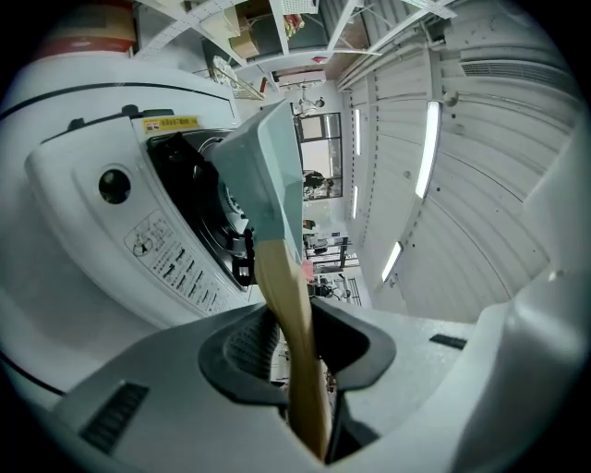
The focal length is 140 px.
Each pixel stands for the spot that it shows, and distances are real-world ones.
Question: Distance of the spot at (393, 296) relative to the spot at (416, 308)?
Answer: 3ft

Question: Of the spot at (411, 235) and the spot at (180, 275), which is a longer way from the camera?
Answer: the spot at (411, 235)

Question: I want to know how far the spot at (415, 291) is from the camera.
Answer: 7ft

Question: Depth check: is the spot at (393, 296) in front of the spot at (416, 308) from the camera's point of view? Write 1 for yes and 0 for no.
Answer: 0

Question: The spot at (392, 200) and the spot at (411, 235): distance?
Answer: 3ft

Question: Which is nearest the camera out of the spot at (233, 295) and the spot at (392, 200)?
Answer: the spot at (233, 295)

